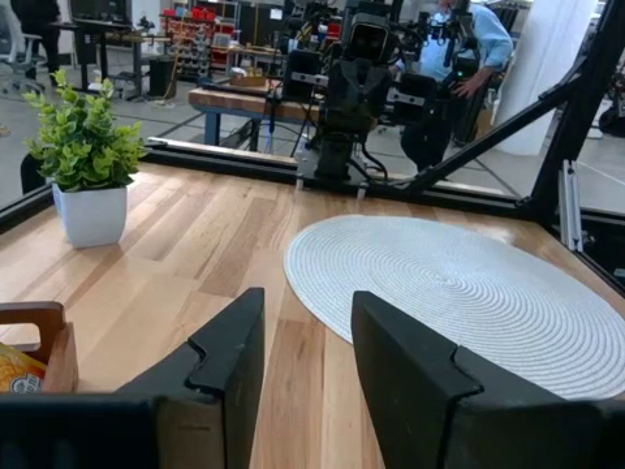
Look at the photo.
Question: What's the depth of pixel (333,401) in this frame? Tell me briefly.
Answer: Roughly 305 mm.

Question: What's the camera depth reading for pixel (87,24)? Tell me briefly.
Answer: It's roughly 4145 mm from the lens.

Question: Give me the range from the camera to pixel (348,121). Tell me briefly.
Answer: Depth: 694 mm.

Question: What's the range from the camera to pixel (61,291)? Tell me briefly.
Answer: Somewhere near 369 mm.

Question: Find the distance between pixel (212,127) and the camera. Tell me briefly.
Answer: It's 1743 mm away.

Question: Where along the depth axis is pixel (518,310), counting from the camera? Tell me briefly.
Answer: Around 457 mm.

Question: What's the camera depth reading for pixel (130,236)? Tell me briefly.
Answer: 486 mm.

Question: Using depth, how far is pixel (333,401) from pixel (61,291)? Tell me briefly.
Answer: 263 mm

